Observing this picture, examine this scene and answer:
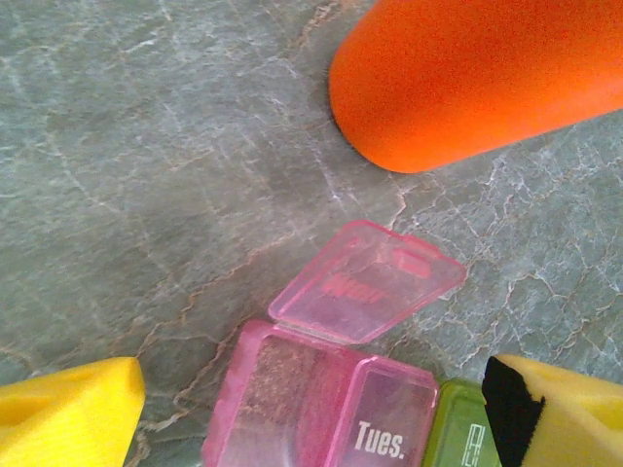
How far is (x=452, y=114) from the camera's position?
0.089 meters

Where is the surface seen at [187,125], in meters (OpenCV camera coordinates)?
(-0.034, -0.031, 0.109)

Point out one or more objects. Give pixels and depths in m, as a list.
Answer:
- smaller green box (465, 436): 0.108 m
- orange bottle (467, 78): 0.078 m
- translucent pink box (292, 399): 0.111 m

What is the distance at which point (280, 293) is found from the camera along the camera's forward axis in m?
0.115

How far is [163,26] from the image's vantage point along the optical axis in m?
0.108

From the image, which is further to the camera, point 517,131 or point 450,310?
point 450,310

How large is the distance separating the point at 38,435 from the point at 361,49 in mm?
110

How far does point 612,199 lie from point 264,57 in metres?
0.167

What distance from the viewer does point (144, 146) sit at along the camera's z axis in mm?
105

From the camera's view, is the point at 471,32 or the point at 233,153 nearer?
the point at 471,32

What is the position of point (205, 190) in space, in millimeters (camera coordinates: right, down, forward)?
(-29, -13, 110)

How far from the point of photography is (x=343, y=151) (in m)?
0.126

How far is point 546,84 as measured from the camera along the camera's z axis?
0.227 feet

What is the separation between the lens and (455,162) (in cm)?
14.2

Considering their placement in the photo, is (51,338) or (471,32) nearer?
(471,32)

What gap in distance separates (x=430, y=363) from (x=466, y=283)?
0.105ft

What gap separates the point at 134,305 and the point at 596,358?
0.185 m

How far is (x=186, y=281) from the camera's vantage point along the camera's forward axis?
107 mm
